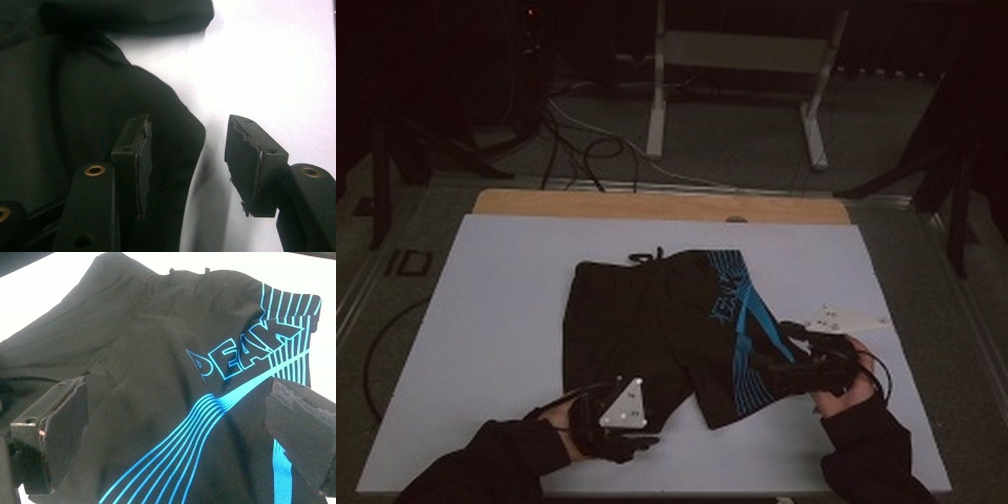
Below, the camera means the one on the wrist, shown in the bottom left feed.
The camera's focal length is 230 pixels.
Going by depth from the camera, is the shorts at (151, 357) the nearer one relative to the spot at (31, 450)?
nope

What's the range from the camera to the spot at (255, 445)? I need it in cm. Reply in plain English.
The depth of the spot at (255, 445) is 18.4 cm.

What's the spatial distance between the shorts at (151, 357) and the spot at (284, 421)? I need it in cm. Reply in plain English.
Going straight from the shorts at (151, 357) to the spot at (284, 421) covers 18.7 cm.

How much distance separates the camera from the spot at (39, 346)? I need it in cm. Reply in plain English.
The estimated depth of the spot at (39, 346) from the camera is 29.3 cm.

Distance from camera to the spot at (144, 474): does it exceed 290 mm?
nope

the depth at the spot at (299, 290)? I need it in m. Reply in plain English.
The range from the camera to the spot at (299, 290) is 0.313 m.

